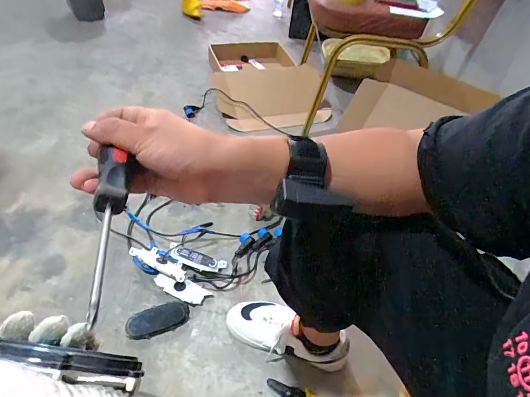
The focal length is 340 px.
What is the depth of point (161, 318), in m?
0.768
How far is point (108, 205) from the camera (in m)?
0.238
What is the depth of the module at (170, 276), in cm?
87.0
